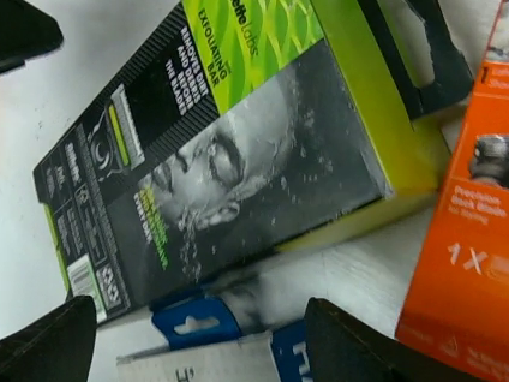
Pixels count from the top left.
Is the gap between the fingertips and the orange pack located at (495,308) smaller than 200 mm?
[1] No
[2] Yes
2
